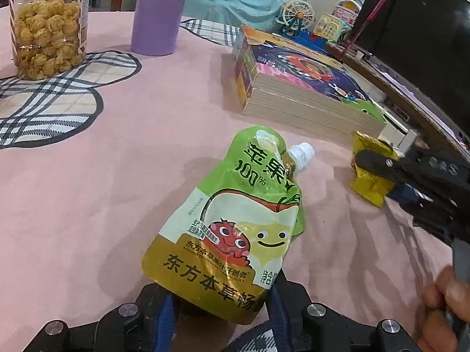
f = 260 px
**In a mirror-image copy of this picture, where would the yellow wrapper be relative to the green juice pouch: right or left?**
Left

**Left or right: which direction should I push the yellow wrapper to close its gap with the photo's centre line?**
Left

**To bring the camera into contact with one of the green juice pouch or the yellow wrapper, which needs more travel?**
The yellow wrapper

